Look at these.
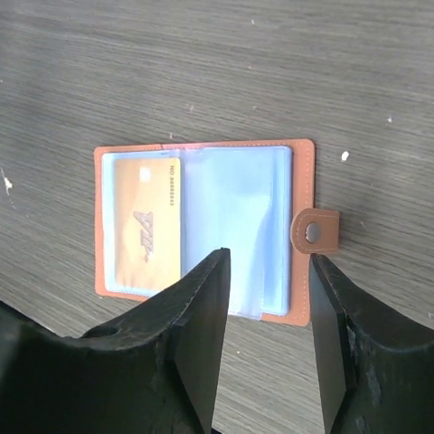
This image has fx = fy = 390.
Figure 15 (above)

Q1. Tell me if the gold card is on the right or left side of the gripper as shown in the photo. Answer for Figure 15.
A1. Left

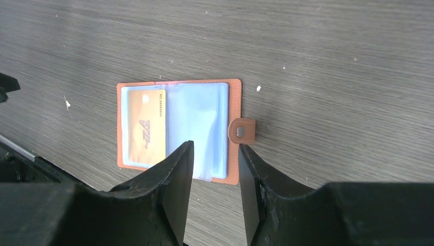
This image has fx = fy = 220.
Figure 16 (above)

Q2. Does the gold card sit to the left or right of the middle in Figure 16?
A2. Left

